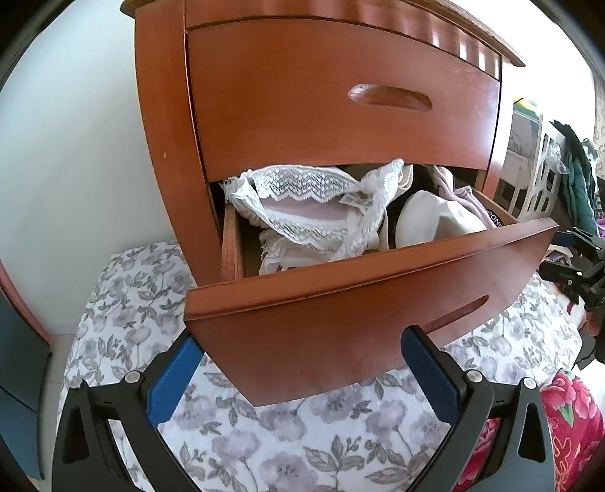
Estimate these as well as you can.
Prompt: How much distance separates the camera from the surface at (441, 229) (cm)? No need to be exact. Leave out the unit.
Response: 18

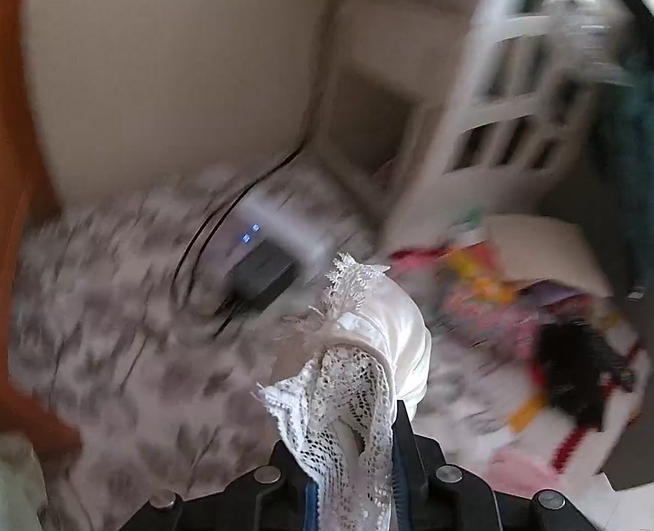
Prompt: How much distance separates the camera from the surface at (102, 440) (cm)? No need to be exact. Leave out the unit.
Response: 23

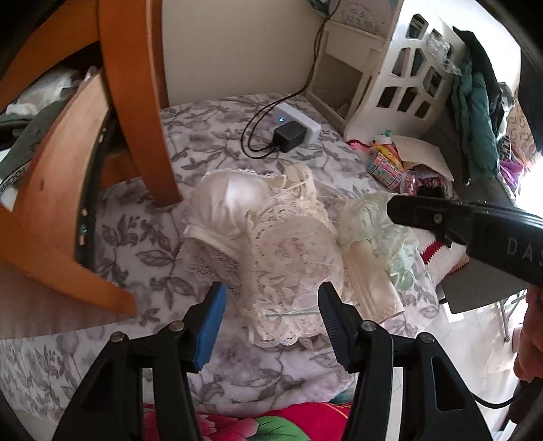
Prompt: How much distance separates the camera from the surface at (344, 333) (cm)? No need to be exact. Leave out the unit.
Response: 8

